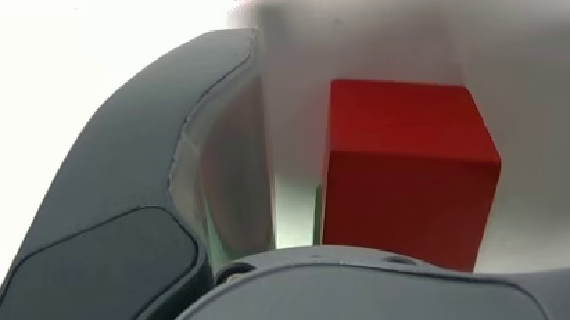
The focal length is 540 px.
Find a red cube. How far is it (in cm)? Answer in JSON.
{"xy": [413, 162], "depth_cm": 12.7}
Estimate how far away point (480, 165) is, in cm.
12.5
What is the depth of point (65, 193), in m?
0.079
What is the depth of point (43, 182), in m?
0.198
